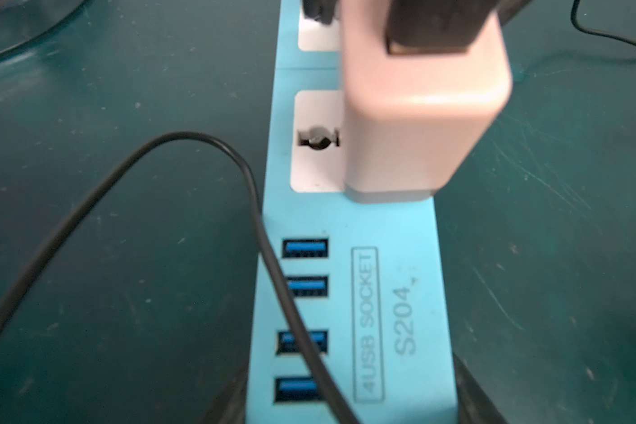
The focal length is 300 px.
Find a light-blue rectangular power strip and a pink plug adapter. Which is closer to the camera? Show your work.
Light-blue rectangular power strip: pixel (379, 313), depth ~ 7.3 cm
Pink plug adapter: pixel (424, 103), depth ~ 5.2 cm
Depths: 5.2 < 7.3
Answer: pink plug adapter
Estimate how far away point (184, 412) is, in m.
0.09
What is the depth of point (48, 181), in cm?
11.2
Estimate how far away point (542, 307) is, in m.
0.11
